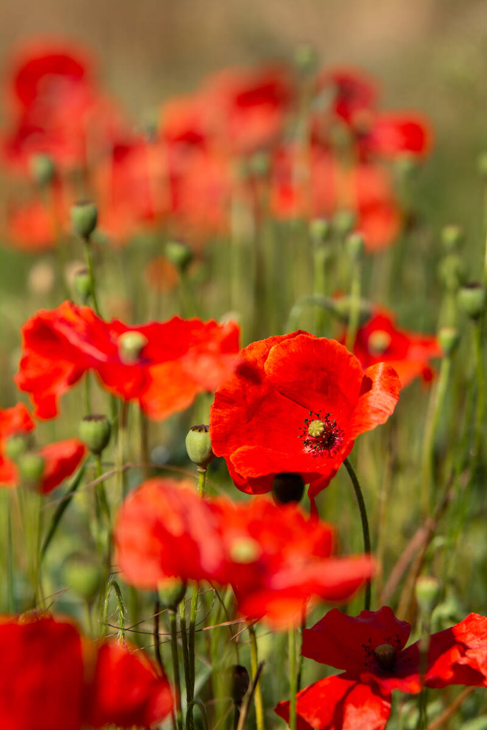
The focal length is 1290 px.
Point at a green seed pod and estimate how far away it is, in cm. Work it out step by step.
Position in the image: (83, 577)
Edge pixels: (72, 557), (94, 597)
Apparent size = √((94 − 72)² + (597 − 557)²) = 46 px
Physical size ≈ 1.4 cm
Distance from the camera = focal length × physical size / apparent size = 1290 × 1.4 / 46 = 39.3 cm
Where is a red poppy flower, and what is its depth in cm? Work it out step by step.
Position in the image: (235, 549)
Edge pixels: (117, 521), (369, 577)
Apparent size = √((369 − 117)² + (577 − 521)²) = 258 px
Physical size ≈ 7.7 cm
Distance from the camera = focal length × physical size / apparent size = 1290 × 7.7 / 258 = 38.5 cm
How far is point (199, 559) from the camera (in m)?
0.38
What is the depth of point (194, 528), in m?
0.38
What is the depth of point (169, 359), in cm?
49.6
